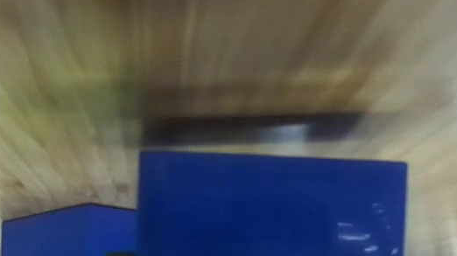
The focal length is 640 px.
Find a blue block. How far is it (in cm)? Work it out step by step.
Location: (270, 232)
Edge pixels: (137, 230), (402, 242)
Apparent size = sqrt((402 - 137)^2 + (242 - 230)^2) = 265 px
True size ≈ 6.0 cm
Distance = focal length * true size / apparent size = 640 * 6.0 / 265 = 14.5 cm
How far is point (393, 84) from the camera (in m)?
0.128
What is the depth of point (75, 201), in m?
0.250
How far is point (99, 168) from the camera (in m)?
0.194
